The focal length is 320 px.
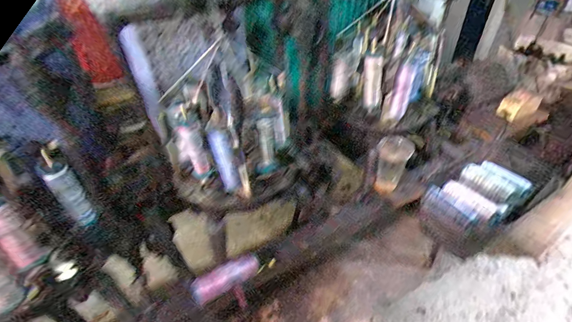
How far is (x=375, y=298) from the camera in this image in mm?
1313

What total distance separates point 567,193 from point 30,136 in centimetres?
166.2

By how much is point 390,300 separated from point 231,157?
1.037 meters

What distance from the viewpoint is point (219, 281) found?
0.707 m

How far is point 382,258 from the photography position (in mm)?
1440

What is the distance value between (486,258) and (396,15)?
1.126 m

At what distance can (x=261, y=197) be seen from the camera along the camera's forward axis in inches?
28.17

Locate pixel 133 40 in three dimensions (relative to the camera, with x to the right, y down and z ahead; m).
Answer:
(-0.322, -0.254, 0.678)

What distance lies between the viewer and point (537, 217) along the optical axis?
4.094 feet

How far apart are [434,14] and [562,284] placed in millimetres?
1197

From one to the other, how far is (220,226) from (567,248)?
1517 mm

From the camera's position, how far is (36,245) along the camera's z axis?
1.870 feet

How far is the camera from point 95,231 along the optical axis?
2.153 ft

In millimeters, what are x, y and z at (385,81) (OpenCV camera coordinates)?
(257, -206, 834)

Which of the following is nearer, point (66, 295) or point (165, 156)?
point (66, 295)

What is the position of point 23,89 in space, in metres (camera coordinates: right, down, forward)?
(-0.443, -0.120, 0.541)

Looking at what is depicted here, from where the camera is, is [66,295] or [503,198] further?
[503,198]

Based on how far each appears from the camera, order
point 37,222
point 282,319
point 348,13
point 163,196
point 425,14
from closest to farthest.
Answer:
point 37,222
point 163,196
point 425,14
point 348,13
point 282,319

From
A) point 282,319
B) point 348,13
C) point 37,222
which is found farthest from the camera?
point 282,319

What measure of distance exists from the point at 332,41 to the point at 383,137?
28.0 centimetres

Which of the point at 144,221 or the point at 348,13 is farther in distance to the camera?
the point at 348,13

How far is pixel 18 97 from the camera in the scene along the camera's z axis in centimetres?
57.5

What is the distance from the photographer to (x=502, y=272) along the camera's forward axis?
1.313m
